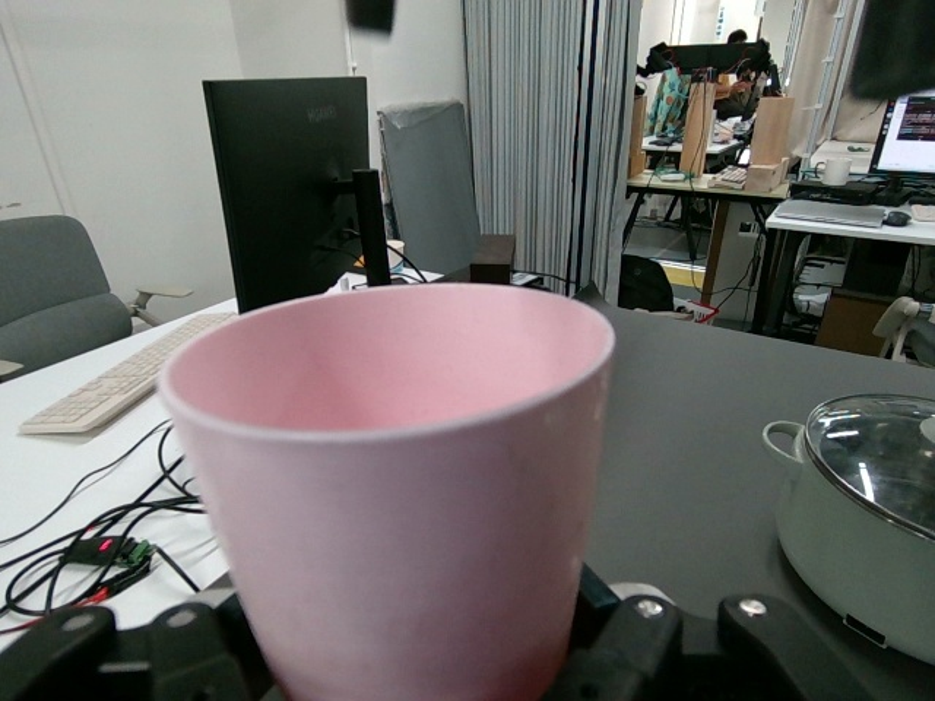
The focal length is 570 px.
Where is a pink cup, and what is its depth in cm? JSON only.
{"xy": [390, 444], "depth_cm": 6.2}
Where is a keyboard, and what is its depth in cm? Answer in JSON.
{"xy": [114, 390], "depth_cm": 91.0}
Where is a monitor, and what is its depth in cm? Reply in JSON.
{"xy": [287, 135], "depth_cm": 76.1}
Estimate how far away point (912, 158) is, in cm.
203.8
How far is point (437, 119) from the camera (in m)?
2.328
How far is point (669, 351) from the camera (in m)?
1.028
